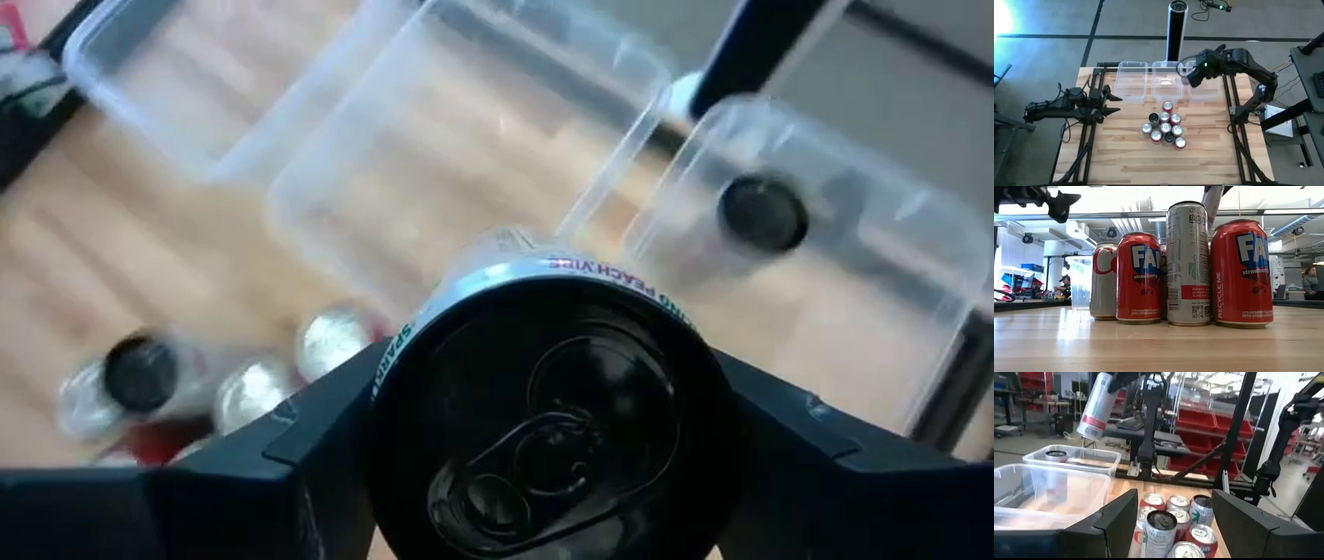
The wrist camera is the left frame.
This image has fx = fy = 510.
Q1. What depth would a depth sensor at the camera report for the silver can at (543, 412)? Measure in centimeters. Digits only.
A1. 7.8

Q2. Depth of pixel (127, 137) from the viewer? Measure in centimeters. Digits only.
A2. 54.9

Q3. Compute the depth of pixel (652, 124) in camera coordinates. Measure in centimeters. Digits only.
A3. 49.4

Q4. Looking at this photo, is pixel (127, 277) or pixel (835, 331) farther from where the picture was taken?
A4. pixel (127, 277)

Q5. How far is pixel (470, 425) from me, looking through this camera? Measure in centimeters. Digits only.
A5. 7.8

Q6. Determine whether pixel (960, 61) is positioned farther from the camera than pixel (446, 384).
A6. yes

